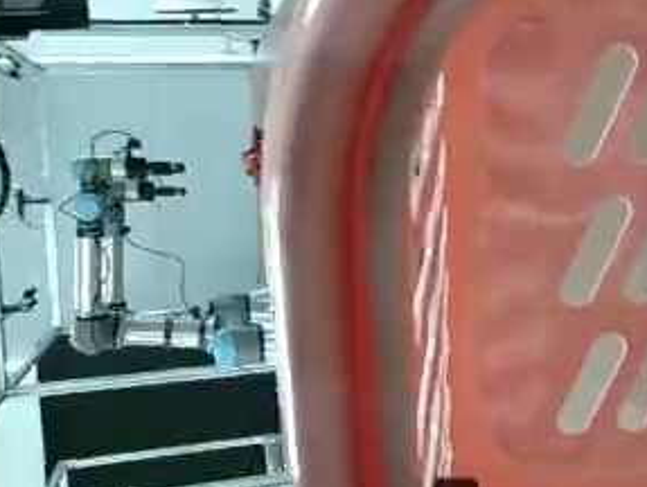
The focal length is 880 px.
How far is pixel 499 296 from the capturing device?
23.7cm

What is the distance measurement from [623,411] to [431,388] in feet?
0.266

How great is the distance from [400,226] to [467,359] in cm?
15.7

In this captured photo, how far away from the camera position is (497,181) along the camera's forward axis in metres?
0.230

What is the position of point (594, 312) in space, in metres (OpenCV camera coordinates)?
(0.076, 0.019, 0.238)

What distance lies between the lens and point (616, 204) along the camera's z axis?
0.230 meters

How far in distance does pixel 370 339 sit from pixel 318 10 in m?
0.033

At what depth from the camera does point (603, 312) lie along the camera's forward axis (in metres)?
0.237

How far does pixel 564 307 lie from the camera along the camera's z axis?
9.38 inches

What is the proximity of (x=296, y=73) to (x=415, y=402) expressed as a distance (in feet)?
0.122

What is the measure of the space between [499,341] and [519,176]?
4.6 cm

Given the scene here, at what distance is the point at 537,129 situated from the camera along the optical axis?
8.92 inches

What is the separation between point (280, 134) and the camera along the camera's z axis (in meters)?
0.085

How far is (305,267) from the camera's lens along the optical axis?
8.7 cm

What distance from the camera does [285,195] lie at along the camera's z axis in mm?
85

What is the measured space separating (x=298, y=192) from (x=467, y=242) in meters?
0.154

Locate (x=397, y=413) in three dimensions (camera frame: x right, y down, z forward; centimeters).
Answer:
(0.8, 1.8, 9.3)

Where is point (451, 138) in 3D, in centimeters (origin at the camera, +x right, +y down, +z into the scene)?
(3.4, -2.7, 22.5)
